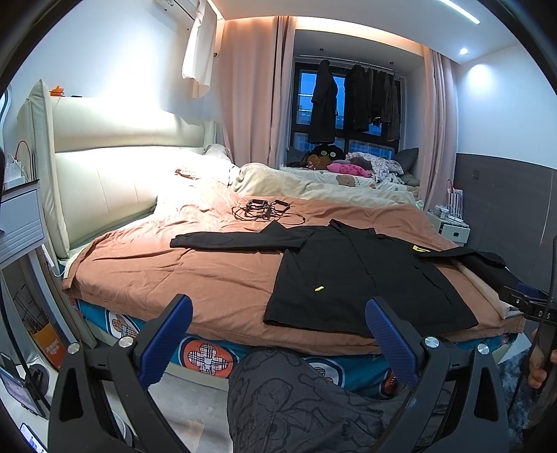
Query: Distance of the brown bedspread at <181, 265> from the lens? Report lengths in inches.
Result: 23.4 inches
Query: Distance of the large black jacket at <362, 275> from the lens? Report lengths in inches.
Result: 23.4 inches
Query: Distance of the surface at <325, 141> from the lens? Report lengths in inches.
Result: 87.1 inches
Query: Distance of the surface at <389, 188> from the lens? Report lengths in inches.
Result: 75.8 inches
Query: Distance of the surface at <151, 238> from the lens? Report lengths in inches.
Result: 29.2 inches
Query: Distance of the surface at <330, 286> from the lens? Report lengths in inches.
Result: 20.7 inches
